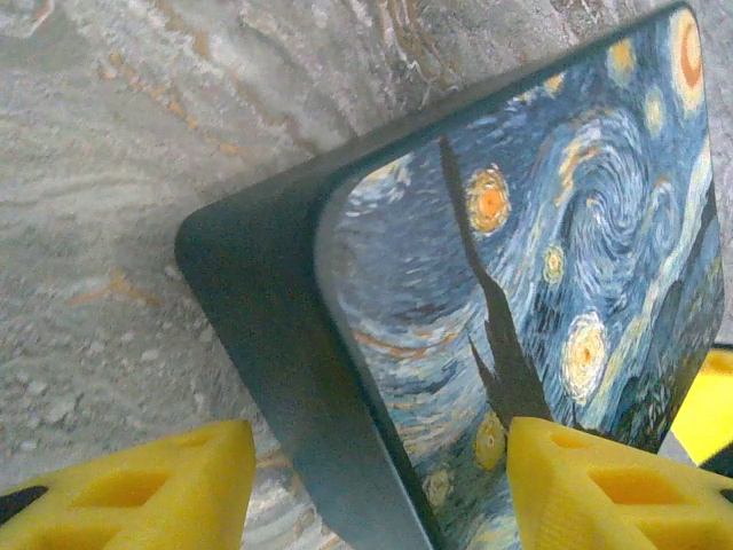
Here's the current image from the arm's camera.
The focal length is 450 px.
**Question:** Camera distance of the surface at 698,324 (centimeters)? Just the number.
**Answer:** 16.3

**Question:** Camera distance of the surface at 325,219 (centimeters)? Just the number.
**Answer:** 6.2

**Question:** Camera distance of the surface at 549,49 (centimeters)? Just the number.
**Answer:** 23.0

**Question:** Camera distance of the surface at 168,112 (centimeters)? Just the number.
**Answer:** 11.8

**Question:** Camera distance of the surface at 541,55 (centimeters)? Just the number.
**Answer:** 22.6

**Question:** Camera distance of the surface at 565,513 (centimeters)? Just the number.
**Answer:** 6.6

